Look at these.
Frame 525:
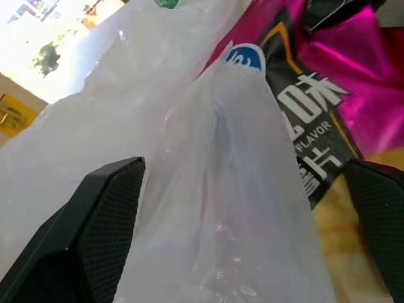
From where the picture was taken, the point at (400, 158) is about nine centimetres away.
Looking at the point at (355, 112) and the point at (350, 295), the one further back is the point at (355, 112).
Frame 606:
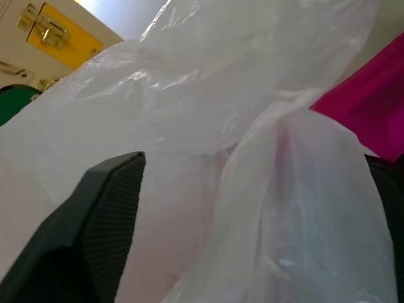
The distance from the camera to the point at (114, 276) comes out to eight centimetres.
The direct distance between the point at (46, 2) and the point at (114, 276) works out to thirty-three centimetres.
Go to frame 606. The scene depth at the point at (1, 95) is twenty-seven centimetres.
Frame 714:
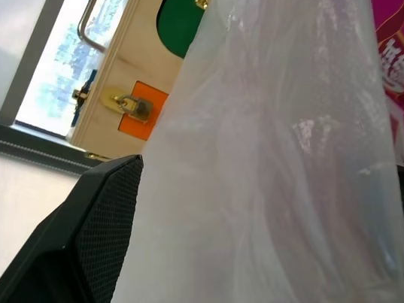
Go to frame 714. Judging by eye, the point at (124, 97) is twenty-seven centimetres from the camera.
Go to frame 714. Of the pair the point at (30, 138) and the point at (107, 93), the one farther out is the point at (30, 138).
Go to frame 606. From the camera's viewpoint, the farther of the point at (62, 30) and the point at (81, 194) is the point at (62, 30).
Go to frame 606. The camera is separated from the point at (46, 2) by thirty-one centimetres.
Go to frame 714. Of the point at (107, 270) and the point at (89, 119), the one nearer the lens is the point at (107, 270).
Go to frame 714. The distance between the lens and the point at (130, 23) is twenty-seven centimetres.
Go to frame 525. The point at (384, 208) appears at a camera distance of eight centimetres.
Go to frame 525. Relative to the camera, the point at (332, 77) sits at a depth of twelve centimetres.
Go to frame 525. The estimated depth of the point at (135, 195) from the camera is ten centimetres.
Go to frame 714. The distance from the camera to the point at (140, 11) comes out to twenty-seven centimetres.
